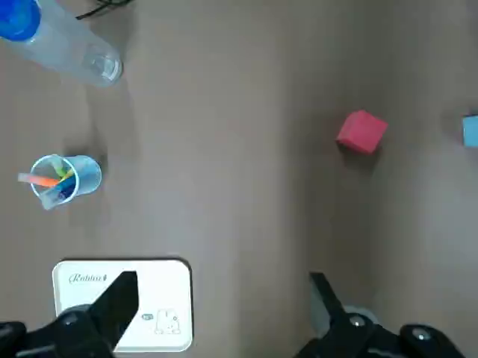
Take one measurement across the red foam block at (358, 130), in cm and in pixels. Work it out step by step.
Physical size ≈ 7.5 cm
Endpoints: (344, 123), (379, 140)
Size in the image = √((379 - 344)² + (140 - 123)²) = 39 px
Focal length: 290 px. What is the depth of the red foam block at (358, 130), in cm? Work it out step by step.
Depth = focal length · physical size / size in the image = 290 · 7.5 / 39 = 55.8 cm
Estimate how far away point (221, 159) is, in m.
0.613
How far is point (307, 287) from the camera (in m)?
0.648
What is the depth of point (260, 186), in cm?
62.0
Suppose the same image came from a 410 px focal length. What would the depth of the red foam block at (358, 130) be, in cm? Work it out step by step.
Depth = focal length · physical size / size in the image = 410 · 7.5 / 39 = 78.8 cm
